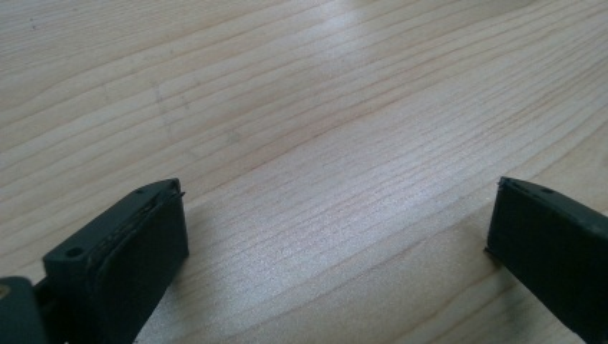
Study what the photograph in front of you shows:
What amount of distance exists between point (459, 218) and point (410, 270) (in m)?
0.02

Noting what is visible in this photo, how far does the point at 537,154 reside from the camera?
0.11 m

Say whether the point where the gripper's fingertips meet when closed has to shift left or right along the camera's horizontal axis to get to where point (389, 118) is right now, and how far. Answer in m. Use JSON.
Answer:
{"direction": "right", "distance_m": 0.023}

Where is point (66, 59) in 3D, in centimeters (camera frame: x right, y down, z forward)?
(-10.3, -4.9, 13.3)

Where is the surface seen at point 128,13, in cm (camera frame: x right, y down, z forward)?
(-8.3, -7.5, 14.5)

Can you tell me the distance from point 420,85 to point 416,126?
21 millimetres

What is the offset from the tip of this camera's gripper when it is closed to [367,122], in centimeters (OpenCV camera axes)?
(1.4, -2.6, 0.4)

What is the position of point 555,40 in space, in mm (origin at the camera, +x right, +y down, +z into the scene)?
(109, -57, 134)

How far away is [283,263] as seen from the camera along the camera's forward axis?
0.10 metres

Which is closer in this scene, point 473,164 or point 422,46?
point 473,164

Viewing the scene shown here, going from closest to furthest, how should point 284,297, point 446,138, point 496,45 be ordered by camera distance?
point 284,297
point 446,138
point 496,45

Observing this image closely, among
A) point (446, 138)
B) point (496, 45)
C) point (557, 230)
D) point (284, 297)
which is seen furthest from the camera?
point (496, 45)

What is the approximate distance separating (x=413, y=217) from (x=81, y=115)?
0.13 m

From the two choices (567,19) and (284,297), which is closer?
(284,297)

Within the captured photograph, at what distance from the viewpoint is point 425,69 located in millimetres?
128

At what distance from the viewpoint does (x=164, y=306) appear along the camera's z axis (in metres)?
0.09

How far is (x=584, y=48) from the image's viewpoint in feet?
0.43

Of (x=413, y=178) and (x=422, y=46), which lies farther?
(x=422, y=46)

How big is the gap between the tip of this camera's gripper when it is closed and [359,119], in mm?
30

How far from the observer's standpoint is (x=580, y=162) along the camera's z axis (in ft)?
0.35

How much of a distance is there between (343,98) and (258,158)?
0.135 ft

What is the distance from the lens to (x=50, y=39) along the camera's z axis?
139 mm

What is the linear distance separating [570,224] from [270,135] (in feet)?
0.29

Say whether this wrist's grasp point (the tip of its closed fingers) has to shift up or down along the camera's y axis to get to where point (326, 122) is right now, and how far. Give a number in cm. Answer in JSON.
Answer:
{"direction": "up", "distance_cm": 2.6}

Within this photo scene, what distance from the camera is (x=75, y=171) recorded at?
0.360 feet

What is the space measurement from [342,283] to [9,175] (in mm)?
121

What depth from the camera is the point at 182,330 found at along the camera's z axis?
3.44 inches
